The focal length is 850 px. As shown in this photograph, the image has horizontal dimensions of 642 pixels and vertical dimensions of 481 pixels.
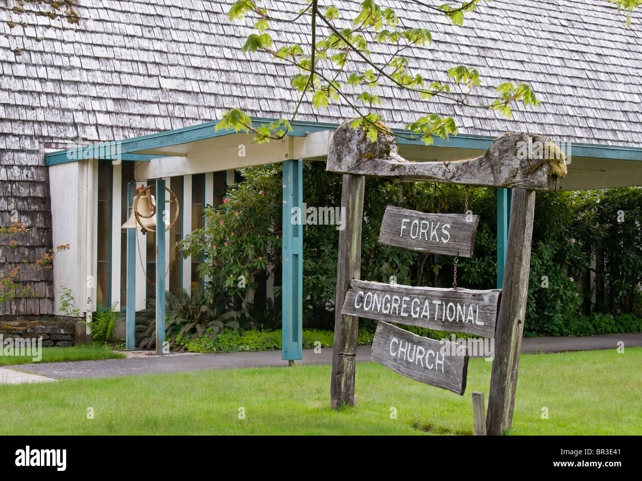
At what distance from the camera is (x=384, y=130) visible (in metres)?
6.92

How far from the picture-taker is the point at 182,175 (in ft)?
43.3

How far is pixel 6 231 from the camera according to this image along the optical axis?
1206cm

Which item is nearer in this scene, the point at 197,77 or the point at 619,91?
the point at 197,77

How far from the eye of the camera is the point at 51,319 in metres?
12.6

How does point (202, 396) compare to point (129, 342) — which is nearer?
point (202, 396)

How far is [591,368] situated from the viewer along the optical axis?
9580 mm

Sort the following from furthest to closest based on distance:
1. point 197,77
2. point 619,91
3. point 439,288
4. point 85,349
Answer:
point 619,91
point 197,77
point 85,349
point 439,288

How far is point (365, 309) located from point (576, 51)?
13.8 meters

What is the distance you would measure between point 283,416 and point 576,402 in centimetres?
263

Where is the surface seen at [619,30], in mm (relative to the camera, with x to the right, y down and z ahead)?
(7098, -5009, 20211)

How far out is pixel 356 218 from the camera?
7.09 metres

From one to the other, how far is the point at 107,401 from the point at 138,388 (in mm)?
684

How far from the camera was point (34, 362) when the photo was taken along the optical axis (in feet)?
34.3

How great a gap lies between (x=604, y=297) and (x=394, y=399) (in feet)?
30.9

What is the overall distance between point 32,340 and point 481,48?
1067cm

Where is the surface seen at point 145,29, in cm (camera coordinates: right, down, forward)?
(-300, -361, 1448)

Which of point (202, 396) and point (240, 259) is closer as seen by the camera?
point (202, 396)

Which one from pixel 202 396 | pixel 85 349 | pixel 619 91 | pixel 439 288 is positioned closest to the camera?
pixel 439 288

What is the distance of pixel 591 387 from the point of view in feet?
27.1

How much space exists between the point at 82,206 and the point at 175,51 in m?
3.59

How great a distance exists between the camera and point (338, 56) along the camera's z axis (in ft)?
21.0

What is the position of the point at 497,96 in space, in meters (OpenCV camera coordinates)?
(3.52, -2.87, 16.90)
